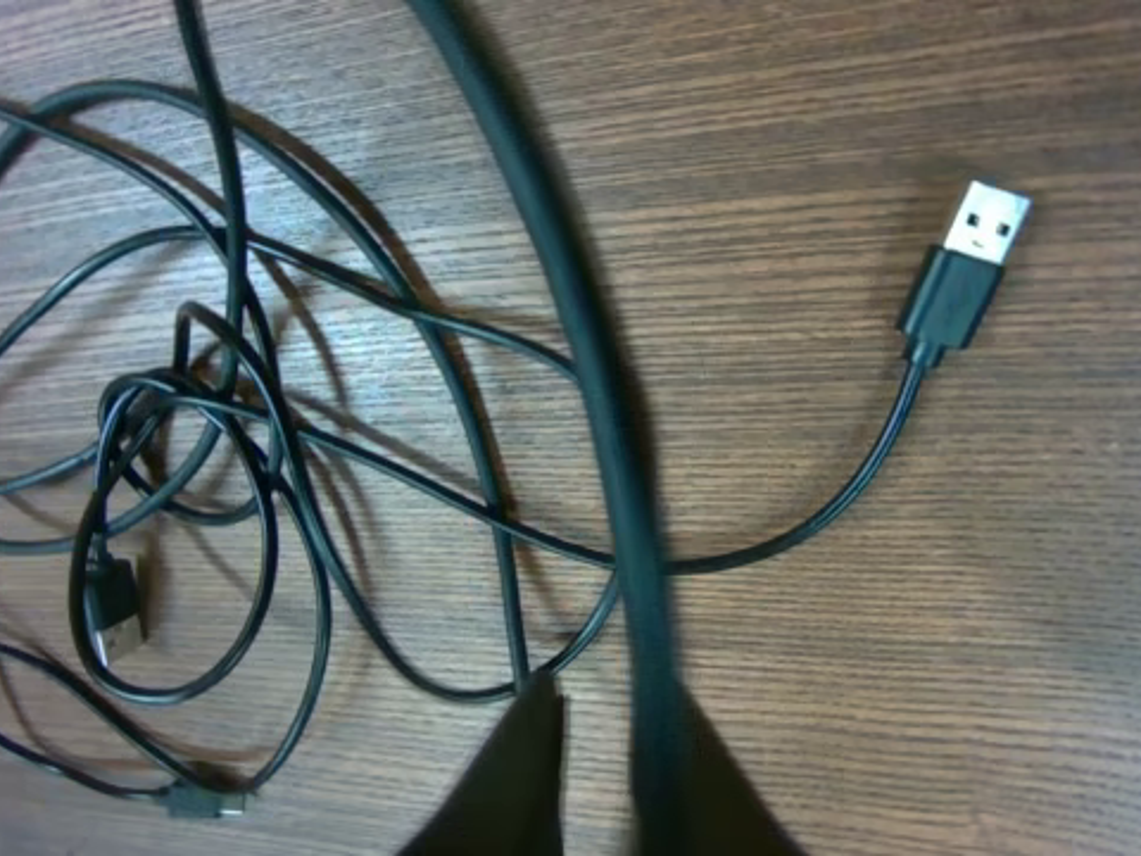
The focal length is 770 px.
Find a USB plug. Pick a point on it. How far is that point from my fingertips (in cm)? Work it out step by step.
Where the fingertips would meet: pixel (606, 709), depth ≈ 9.5 cm
USB plug: pixel (961, 265), depth ≈ 14.2 cm
Ahead = object depth − fingertip depth = 14.2 − 9.5 = 4.7 cm
Right of the fingertips ≈ 6.6 cm
Down from the fingertips ≈ -6.5 cm
Distance = √(ahead² + right² + down²) = √(4.7² + 6.6² + (-6.5)²) = 10.4 cm
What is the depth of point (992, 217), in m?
0.141
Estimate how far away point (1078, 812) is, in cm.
16.4
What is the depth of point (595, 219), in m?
0.167
